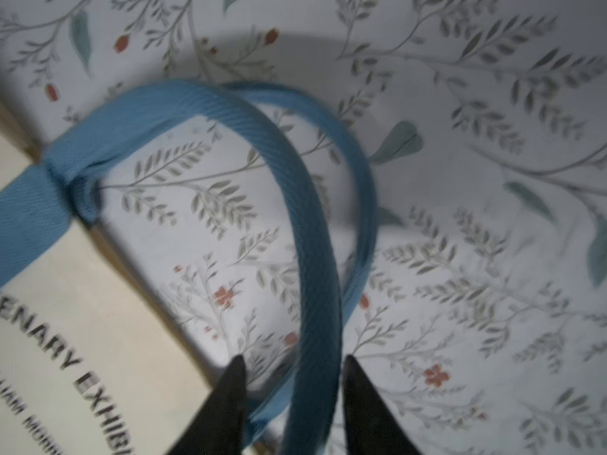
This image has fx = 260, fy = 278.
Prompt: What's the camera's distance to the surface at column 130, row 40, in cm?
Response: 14.1 cm from the camera.

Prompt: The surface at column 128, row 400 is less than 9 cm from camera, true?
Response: nope

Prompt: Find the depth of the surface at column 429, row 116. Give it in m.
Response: It's about 0.143 m away.

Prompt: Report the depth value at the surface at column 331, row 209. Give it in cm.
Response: Somewhere near 15.0 cm.

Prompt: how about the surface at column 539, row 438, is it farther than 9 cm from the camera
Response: yep

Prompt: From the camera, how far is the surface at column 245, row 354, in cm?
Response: Looks like 16.2 cm.

